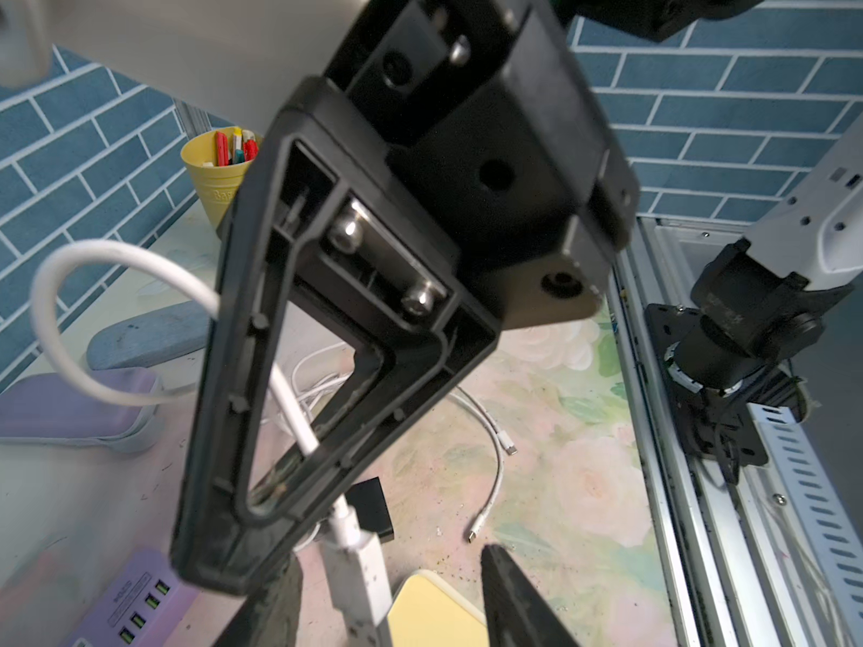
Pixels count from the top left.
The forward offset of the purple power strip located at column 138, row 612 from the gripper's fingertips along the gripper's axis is 0.090 metres.
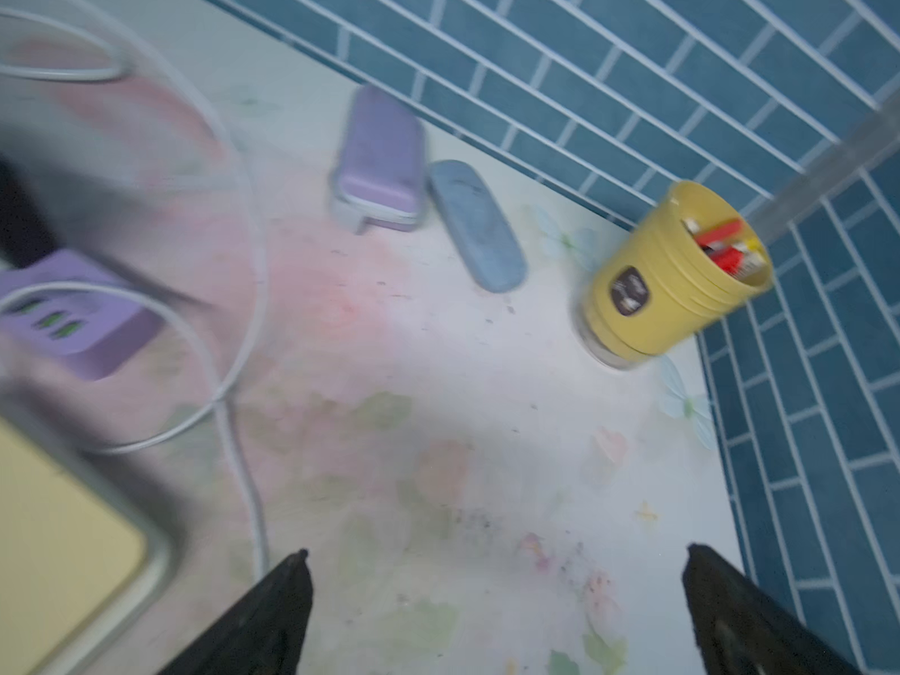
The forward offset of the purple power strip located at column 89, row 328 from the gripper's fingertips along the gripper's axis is 0.141 metres.
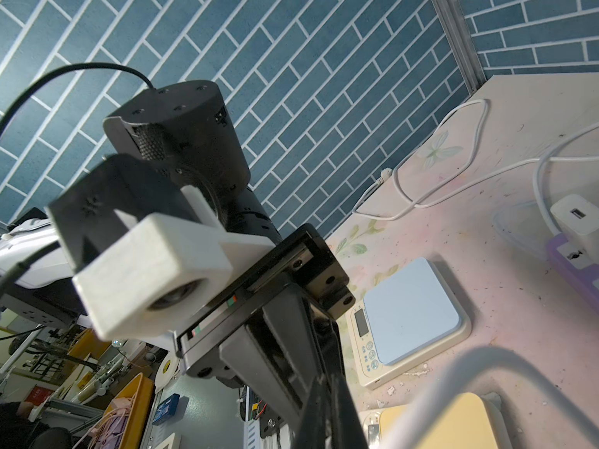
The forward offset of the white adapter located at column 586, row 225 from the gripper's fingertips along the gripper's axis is 0.165 metres.
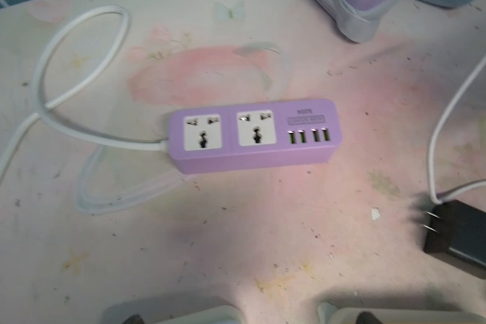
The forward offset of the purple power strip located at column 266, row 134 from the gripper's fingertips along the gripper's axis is 0.134 metres.
